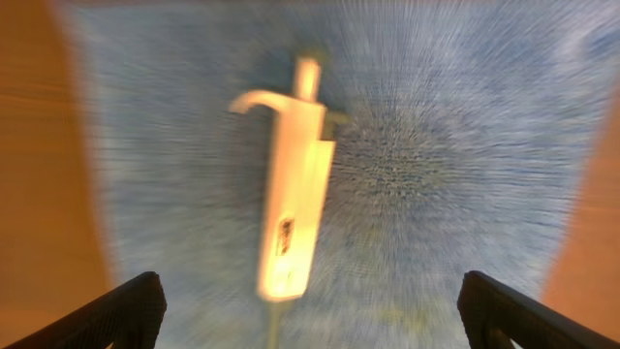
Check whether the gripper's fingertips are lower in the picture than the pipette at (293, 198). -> yes
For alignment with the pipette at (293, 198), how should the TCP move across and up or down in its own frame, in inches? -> left by 0.5 / down by 0.8
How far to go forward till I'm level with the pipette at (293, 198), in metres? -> 0.090
